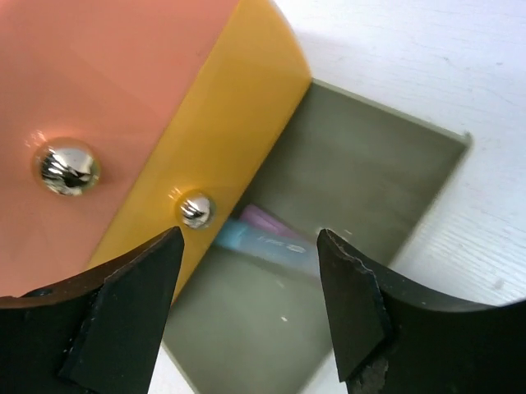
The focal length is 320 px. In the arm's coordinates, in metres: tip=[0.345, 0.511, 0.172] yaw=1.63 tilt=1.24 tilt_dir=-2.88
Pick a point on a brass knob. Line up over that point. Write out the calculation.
Brass knob: at (195, 209)
Spot straight below the gripper: (341, 266)
Offset right in the picture ≈ -0.036 m
Offset up in the picture ≈ 0.019 m
Picture right, in the arm's axes = (cos(yaw), sin(yaw)) = (cos(1.63), sin(1.63)) = (-0.059, 0.998)
Picture up, in the arm's axes = (-sin(yaw), cos(yaw)) = (-0.998, -0.059)
Move = offset right × picture right + offset up × picture up = -0.036 × (-0.059, 0.998) + 0.019 × (-0.998, -0.059) = (-0.017, -0.037) m
New position = tip + move = (0.345, 0.511) + (-0.017, -0.037) = (0.328, 0.474) m
Distance to move = √((-0.017)² + (-0.037)²) = 0.041 m
Lined up already (within 0.02 m)? 0.041 ≥ 0.02, so no
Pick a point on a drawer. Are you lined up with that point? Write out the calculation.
Drawer: at (370, 180)
Spot straight below the gripper: (341, 266)
Offset right in the picture ≈ 0.043 m
Offset up in the picture ≈ 0.046 m
Picture right, in the arm's axes = (cos(yaw), sin(yaw)) = (cos(1.63), sin(1.63)) = (-0.059, 0.998)
Picture up, in the arm's axes = (-sin(yaw), cos(yaw)) = (-0.998, -0.059)
Move = offset right × picture right + offset up × picture up = 0.043 × (-0.059, 0.998) + 0.046 × (-0.998, -0.059) = (-0.048, 0.040) m
New position = tip + move = (0.345, 0.511) + (-0.048, 0.040) = (0.297, 0.551) m
Distance to move = √((-0.048)² + 0.040²) = 0.062 m
Lined up (within 0.02 m)? 0.062 ≥ 0.02, so no
